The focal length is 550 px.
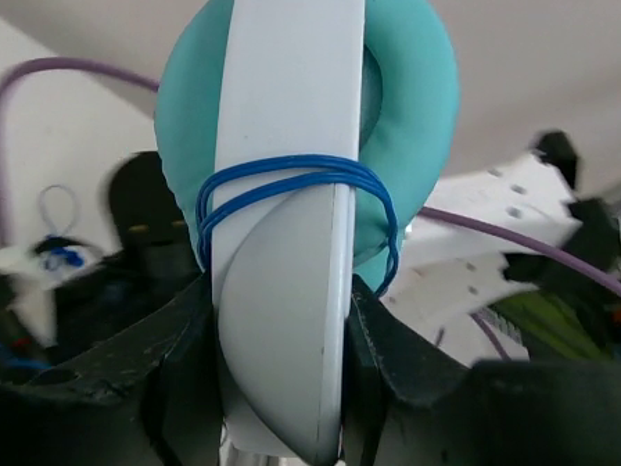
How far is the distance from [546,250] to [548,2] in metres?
0.390

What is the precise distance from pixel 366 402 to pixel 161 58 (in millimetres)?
759

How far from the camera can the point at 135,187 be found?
0.291 meters

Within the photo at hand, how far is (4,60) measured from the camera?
25.65 inches

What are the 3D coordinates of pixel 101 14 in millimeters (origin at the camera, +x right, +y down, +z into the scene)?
(-279, -292, 715)

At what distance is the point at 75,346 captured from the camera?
1.023ft

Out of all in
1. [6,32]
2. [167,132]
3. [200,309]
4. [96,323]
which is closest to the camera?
[200,309]

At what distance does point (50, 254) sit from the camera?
21.74 inches

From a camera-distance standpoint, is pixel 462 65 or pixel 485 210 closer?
pixel 485 210

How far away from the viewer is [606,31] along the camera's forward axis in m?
0.650

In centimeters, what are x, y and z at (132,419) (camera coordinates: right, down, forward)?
(-2.1, 2.2, 6.5)

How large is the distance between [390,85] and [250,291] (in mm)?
64

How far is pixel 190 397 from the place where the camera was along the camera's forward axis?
0.292ft

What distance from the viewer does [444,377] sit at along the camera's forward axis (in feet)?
0.250

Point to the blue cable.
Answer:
(293, 179)

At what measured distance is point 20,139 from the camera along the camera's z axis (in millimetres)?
612

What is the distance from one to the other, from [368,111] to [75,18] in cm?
72.4

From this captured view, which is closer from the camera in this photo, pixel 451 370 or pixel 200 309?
pixel 451 370
